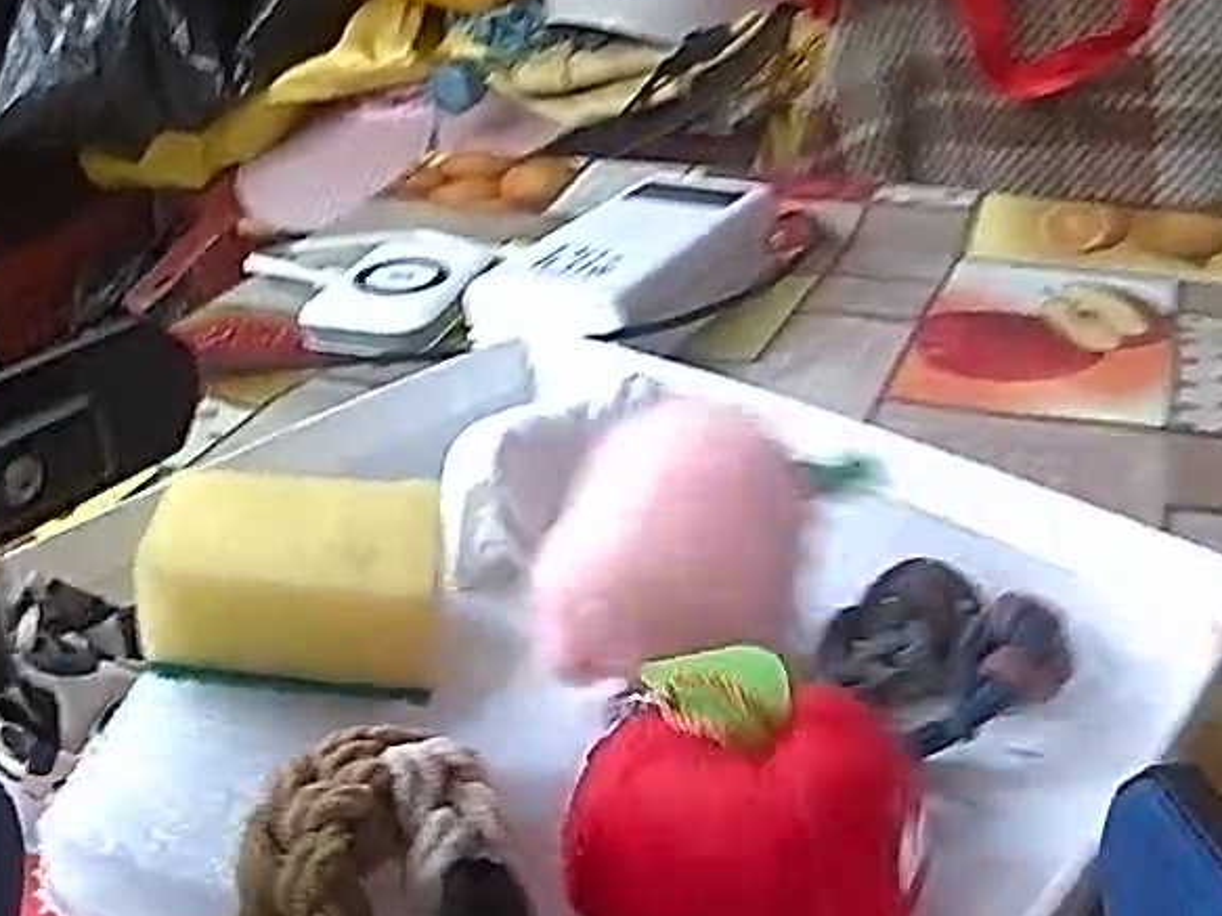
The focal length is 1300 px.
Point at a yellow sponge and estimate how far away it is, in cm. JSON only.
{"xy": [254, 571], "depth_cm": 23.7}
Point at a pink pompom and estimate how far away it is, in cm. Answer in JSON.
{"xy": [673, 543], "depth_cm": 30.2}
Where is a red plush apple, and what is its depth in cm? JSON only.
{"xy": [732, 875], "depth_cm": 20.1}
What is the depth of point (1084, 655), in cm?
29.0
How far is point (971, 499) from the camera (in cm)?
31.7
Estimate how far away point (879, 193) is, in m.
0.648
